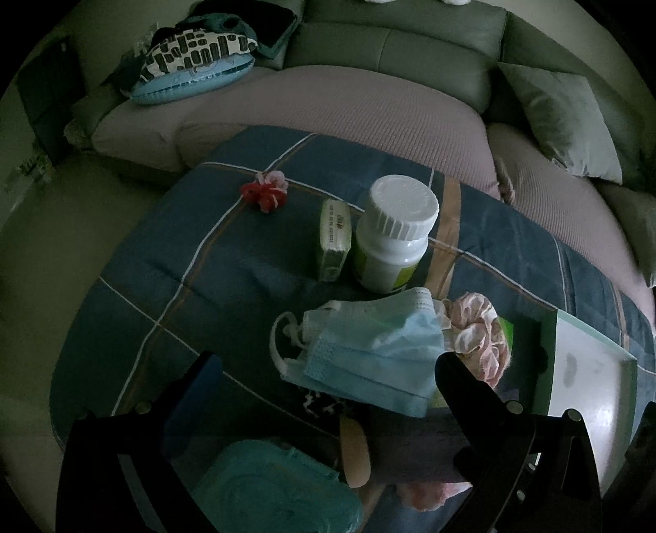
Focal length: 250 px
Question: Compared with the right side of the image, does the left side show more or less of the scrunchie?
Answer: less

Question: If image x increased to the left instead, would the x of the scrunchie minus the x of the light blue face mask be positive or negative?
Answer: negative

